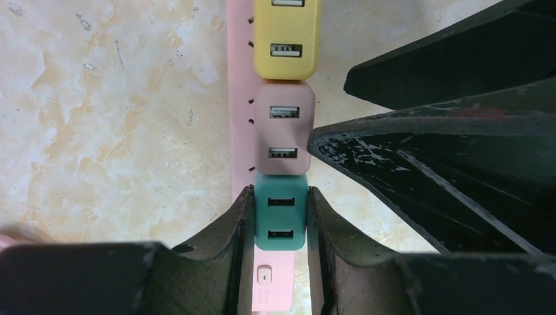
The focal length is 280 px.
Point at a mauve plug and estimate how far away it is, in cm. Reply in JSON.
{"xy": [283, 128], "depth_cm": 12.0}
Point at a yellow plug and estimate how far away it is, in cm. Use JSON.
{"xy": [286, 39], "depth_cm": 10.9}
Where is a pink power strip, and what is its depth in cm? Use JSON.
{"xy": [241, 105], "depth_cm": 16.1}
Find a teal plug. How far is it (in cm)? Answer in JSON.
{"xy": [280, 211], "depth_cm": 13.4}
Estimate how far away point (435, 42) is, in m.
0.110
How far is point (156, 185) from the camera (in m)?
0.209
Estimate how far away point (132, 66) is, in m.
0.179
